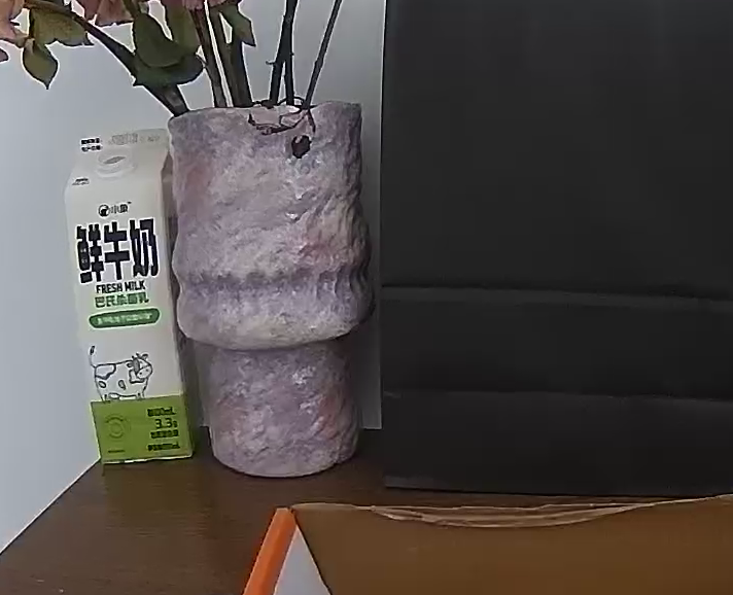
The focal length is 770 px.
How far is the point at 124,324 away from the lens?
0.52 m

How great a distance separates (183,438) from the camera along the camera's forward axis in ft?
1.77

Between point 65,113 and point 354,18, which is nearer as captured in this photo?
point 354,18

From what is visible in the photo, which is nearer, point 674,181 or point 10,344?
point 674,181

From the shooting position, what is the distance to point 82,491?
50.0 cm

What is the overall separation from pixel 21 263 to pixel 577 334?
0.48 m

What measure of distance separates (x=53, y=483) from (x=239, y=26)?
1.575 feet

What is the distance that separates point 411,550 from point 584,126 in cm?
25.7

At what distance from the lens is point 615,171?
0.42 m

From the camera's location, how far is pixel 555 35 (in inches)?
16.52

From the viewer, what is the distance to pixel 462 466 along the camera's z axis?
473 mm

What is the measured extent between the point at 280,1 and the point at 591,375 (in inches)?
13.63

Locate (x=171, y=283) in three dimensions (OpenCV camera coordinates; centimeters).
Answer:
(-13.4, -1.2, 51.9)

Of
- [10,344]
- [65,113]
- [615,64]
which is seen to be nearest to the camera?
[615,64]

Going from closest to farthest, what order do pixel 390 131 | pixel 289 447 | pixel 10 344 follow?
1. pixel 390 131
2. pixel 289 447
3. pixel 10 344

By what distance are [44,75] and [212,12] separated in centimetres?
10.9

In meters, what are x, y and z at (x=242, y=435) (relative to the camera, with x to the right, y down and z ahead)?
(-0.084, 0.090, 0.506)

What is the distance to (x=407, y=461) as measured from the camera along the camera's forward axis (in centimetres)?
48.0

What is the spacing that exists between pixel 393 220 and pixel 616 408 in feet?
0.57

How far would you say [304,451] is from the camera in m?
0.50

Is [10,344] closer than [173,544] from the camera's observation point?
No

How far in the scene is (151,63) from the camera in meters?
0.45

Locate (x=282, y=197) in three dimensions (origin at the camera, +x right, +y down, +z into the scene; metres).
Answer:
(-0.051, -0.060, 0.455)
